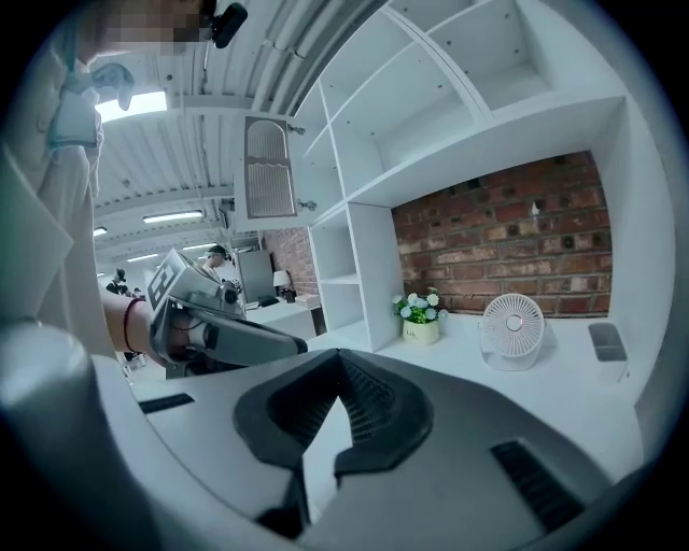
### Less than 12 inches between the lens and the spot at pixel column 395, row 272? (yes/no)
no

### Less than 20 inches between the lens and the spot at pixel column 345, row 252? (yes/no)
no

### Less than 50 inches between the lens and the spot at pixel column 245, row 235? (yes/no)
no

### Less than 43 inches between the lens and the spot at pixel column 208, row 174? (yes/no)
no

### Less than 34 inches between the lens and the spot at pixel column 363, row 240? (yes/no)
yes

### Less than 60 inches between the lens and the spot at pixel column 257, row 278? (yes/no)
no

